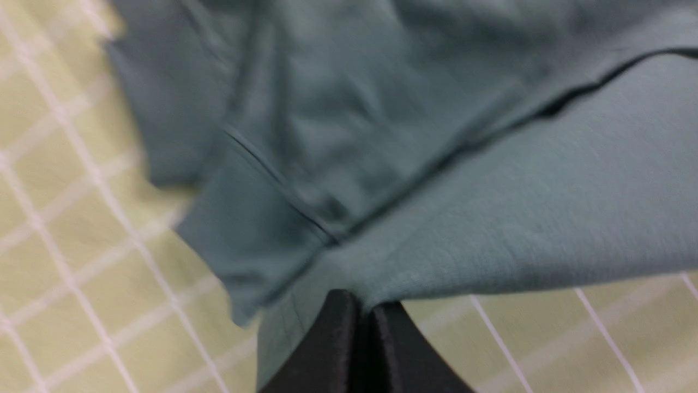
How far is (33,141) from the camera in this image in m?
0.276

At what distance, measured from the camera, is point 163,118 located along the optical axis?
26.7 cm

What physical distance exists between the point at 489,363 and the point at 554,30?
170 mm

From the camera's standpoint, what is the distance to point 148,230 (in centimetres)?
27.0

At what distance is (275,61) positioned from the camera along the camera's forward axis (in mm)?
259

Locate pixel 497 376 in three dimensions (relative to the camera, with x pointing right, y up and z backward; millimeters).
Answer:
(74, -89, -252)

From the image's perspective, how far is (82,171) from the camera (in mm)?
274

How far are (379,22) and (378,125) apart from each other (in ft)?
0.170

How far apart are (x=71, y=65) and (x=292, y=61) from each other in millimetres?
125

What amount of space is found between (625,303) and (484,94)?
126 mm

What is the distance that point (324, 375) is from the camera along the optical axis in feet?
0.257

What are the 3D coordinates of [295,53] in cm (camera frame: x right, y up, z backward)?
(-2.9, 7.7, -25.4)

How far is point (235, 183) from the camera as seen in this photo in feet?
0.862

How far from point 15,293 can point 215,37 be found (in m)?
0.183

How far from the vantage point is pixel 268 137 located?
26.1 cm

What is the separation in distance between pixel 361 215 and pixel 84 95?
0.546ft

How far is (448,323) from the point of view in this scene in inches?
10.02

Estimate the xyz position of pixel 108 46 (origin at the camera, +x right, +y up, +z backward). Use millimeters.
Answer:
(-132, 85, -269)
